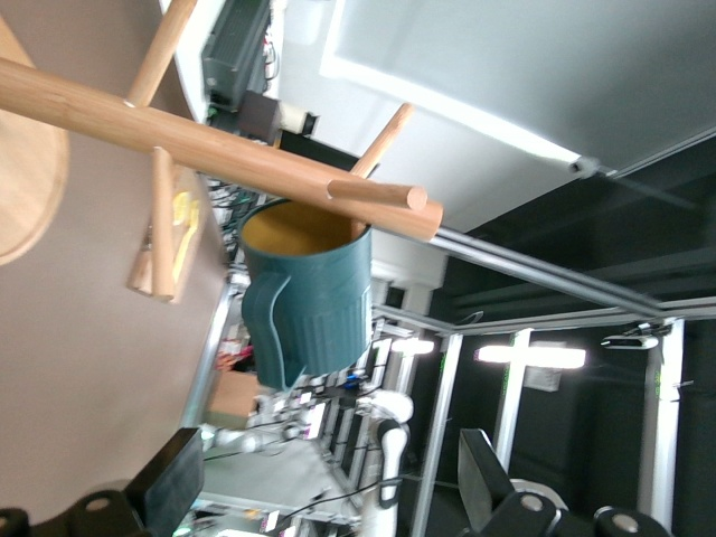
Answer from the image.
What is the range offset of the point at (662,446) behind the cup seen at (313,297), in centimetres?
73.2

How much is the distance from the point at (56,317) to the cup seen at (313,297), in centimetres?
37.4

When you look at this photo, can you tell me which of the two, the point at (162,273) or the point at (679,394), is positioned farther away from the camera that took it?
point at (679,394)

